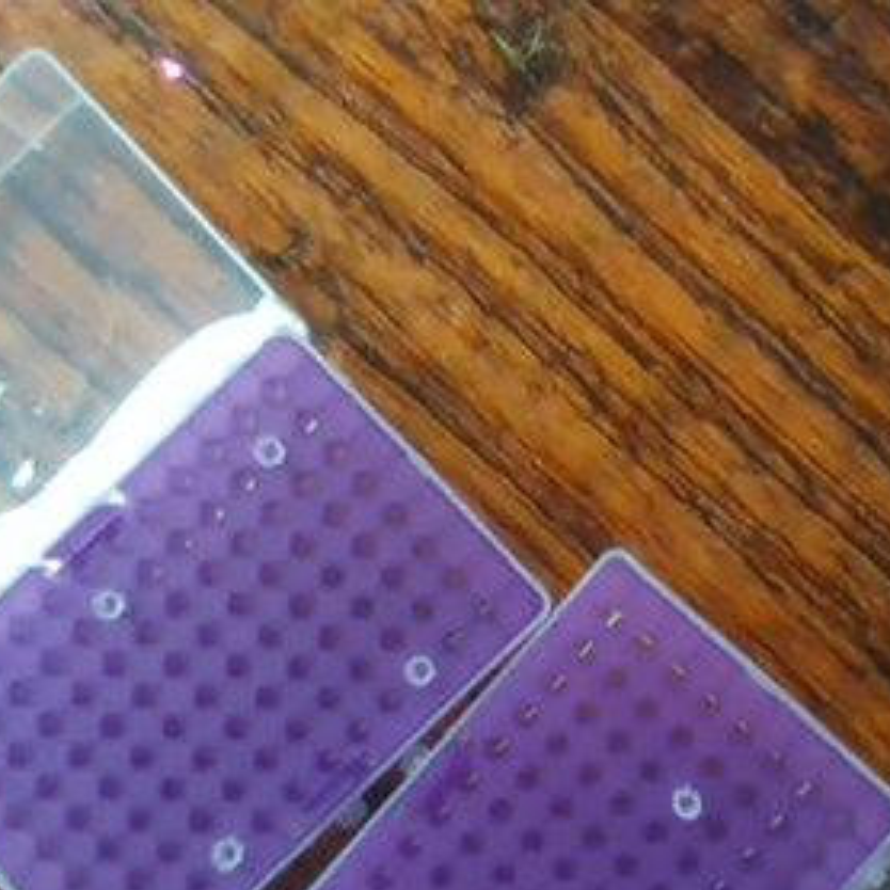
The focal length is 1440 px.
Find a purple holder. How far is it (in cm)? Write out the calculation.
Location: (145, 725)
Edge pixels: (73, 528), (338, 811)
Span in the image = sqrt((338 - 73)^2 + (811 - 528)^2) = 388 px
Physical span ≈ 8.0 cm
Distance = focal length * physical span / span in the image = 1440 * 8.0 / 388 = 29.7 cm
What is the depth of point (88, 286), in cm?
34.4
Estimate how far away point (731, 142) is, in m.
0.342
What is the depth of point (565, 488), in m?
0.343
